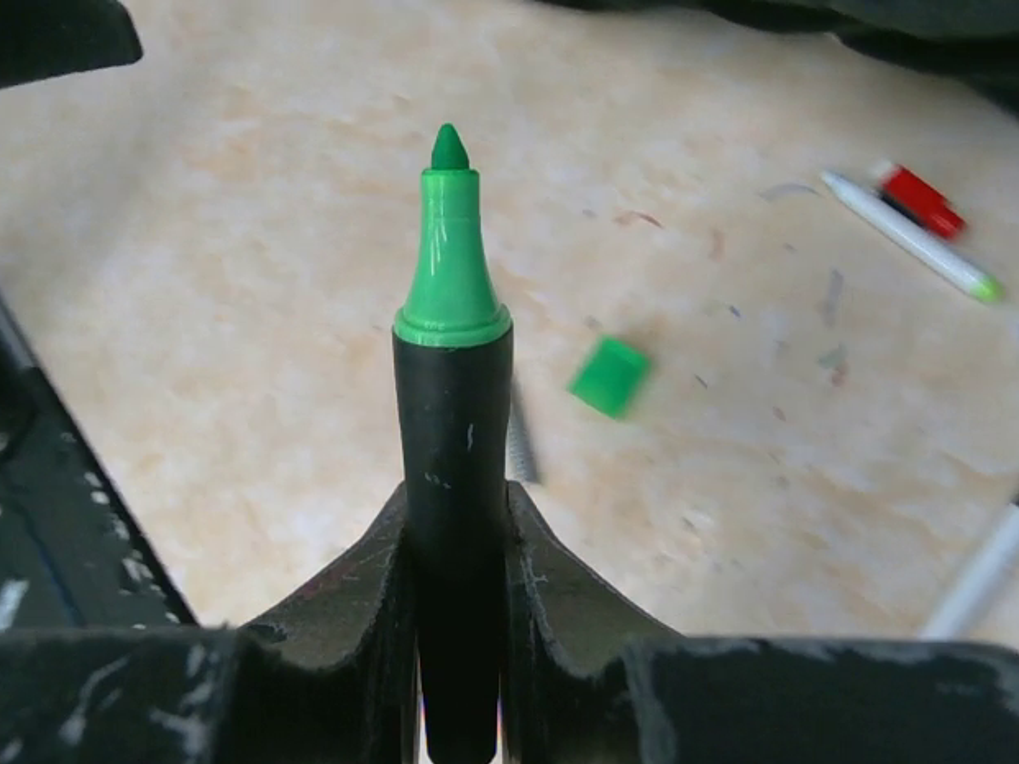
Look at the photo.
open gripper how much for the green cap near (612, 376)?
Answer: 26mm
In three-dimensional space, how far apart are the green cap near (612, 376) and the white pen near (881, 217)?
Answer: 126mm
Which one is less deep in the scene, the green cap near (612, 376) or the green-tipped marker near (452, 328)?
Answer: the green-tipped marker
